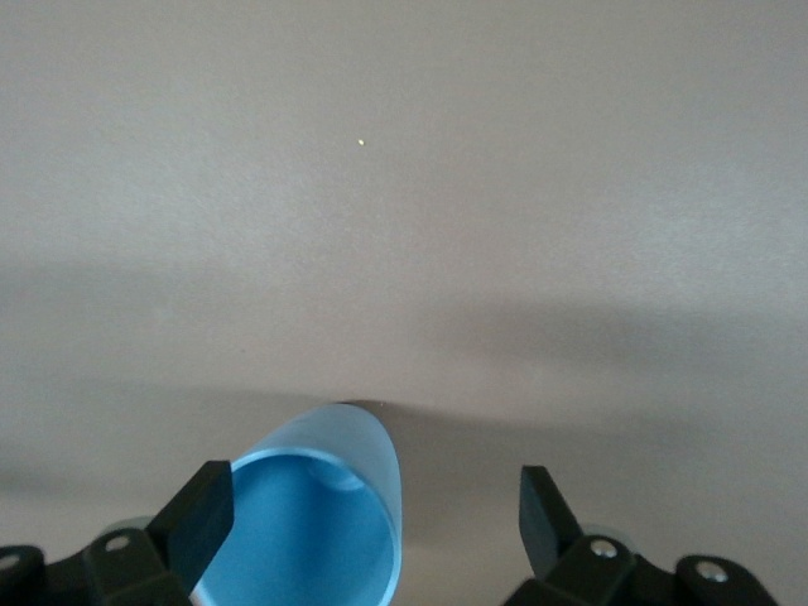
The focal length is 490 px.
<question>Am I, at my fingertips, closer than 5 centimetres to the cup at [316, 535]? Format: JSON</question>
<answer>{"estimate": false}</answer>
